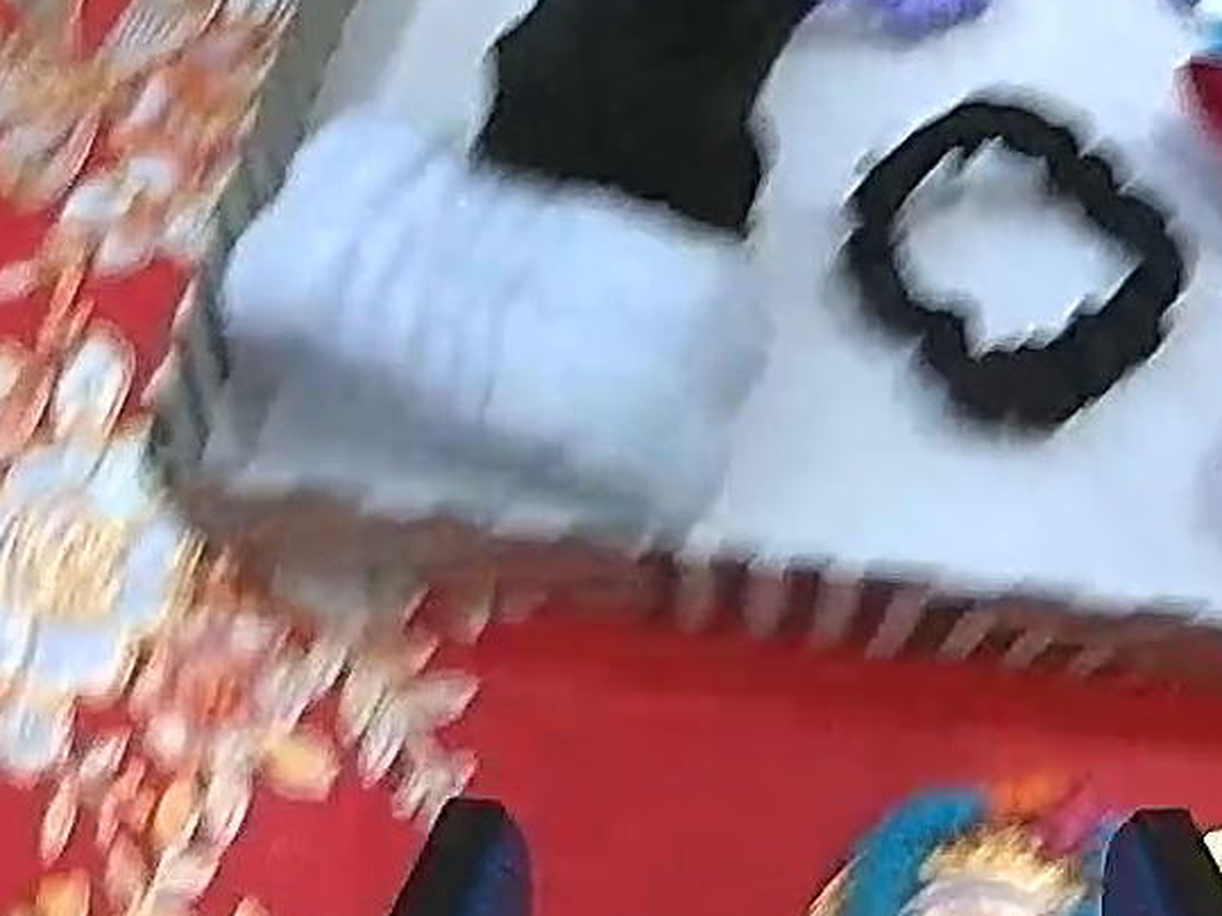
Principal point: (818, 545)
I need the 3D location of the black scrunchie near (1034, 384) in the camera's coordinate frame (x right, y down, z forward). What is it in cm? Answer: (3.9, -2.2, 23.8)
